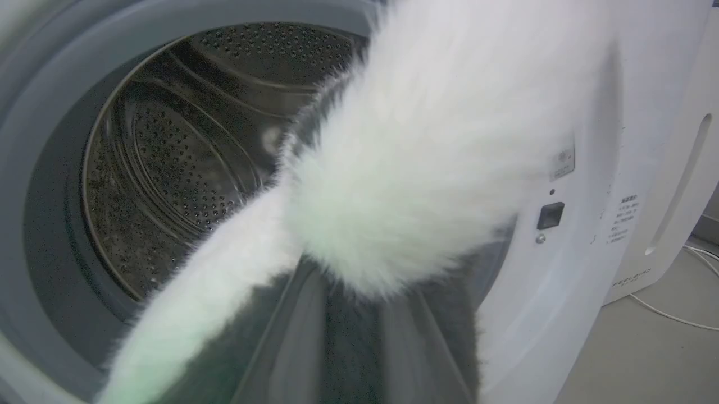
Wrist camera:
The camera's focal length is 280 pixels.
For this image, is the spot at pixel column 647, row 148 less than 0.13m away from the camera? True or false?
False.

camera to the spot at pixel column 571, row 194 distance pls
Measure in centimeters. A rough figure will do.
The depth is 23cm.

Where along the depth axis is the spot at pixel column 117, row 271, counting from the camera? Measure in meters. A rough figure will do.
I'd estimate 0.22m.

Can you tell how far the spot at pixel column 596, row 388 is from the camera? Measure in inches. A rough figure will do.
Depth: 21in.

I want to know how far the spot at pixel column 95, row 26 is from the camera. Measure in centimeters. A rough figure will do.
Somewhere near 11cm.

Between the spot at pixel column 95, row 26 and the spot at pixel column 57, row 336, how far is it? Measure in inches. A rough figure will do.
I get 7in.

